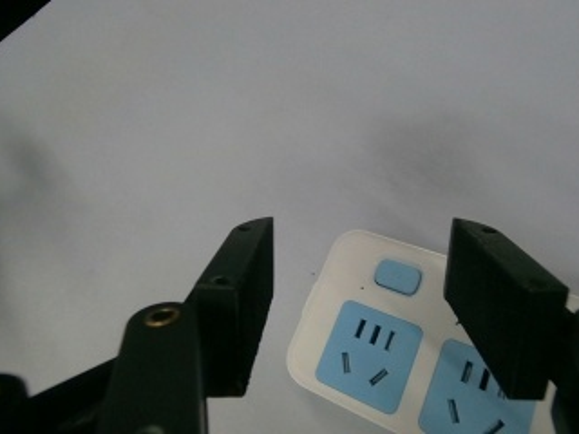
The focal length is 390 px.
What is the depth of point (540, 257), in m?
0.176
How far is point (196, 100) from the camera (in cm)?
28.0
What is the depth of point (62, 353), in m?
0.227
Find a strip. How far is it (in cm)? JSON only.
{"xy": [391, 335], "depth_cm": 15.3}
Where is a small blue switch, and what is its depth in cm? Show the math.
Pixel: (400, 275)
Endpoints: (377, 268), (418, 284)
Size in pixels = sqrt((418 - 377)**2 + (284 - 268)**2) = 44 px
Real size ~ 1.7 cm
Distance = focal length * real size / size in pixels = 390 * 1.7 / 44 = 15.1 cm
